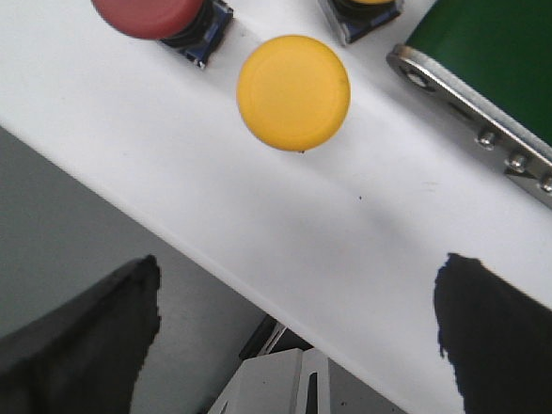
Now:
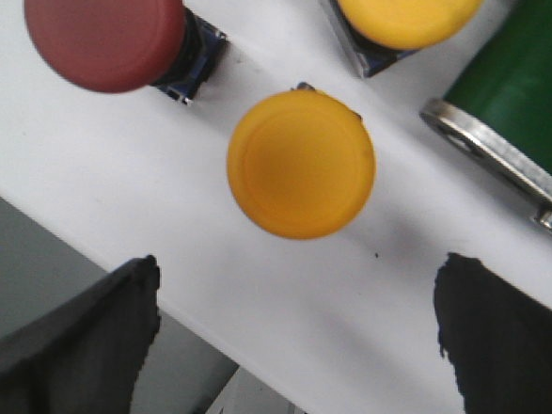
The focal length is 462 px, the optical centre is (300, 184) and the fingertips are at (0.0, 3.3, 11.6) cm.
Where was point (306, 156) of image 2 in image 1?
[297, 83]
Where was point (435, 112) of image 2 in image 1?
[397, 53]
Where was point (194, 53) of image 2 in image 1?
[208, 20]
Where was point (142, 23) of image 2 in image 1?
out of view
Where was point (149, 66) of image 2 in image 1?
[177, 18]
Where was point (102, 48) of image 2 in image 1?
[145, 1]
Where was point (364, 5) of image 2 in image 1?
out of view
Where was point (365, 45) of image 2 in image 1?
[345, 12]
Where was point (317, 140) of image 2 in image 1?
[305, 70]
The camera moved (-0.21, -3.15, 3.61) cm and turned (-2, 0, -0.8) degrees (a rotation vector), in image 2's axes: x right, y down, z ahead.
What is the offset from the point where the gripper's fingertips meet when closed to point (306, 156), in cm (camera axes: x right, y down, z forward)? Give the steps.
Match in image 1: (297, 83)
Lens distortion: small
Corrected for the turn = (297, 83) rotated by (2, 0, 0.8) degrees = (299, 66)
Disparity in y = 66 - 156 = -90 px
Pixels from centre = 66 - 184 = -118 px
Depth = (focal length * move down - pixels from centre * move ahead) / disparity = (462 * (-3.15) - (-118) * 3.61) / (-90) = (-1455.3 - (-425.98)) / (-90) = -1029.32 / (-90) = 11.4 cm
Right of the camera = (x - centre x) * depth / focal length = (306 - 300) * 11.4 / 462 = 0.1 cm
Down from the camera = (y - centre y) * depth / focal length = (156 - 184) * 11.4 / 462 = -0.7 cm
Offset = (right, down, depth) - fingertips = (0.1, -0.7, 11.4) - (0.0, 3.3, 11.6) = (0.1, -4.0, -0.2) cm
Is that point where the fingertips would close? no
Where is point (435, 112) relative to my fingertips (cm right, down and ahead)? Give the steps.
Match in image 1: (397, 53)
Lens distortion: small
Corrected for the turn = (397, 53) rotated by (2, 0, 0.8) degrees = (400, 37)
Disparity in y = 37 - 112 = -75 px
Pixels from centre = 37 - 184 = -147 px
Depth = (focal length * move down - pixels from centre * move ahead) / disparity = (462 * (-3.15) - (-147) * 3.61) / (-75) = (-1455.3 - (-530.67)) / (-75) = -924.63 / (-75) = 12.3 cm
Right of the camera = (x - centre x) * depth / focal length = (435 - 300) * 12.3 / 462 = 3.6 cm
Down from the camera = (y - centre y) * depth / focal length = (112 - 184) * 12.3 / 462 = -1.9 cm
Offset = (right, down, depth) - fingertips = (3.6, -1.9, 12.3) - (0.0, 3.3, 11.6) = (3.6, -5.2, 0.7) cm
Is that point where the fingertips would close? no
